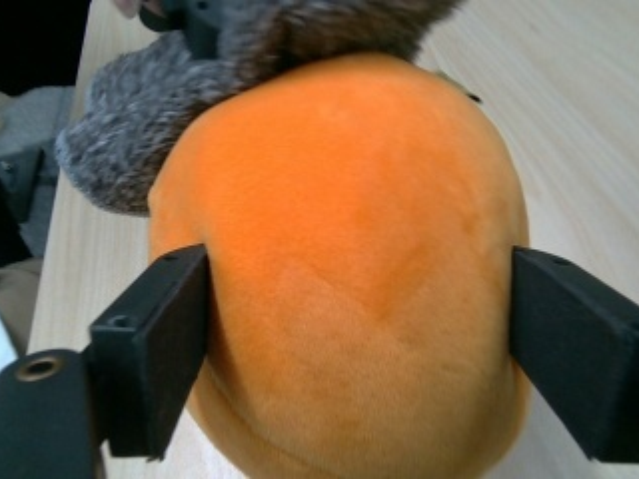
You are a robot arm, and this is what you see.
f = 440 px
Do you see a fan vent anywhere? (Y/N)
N
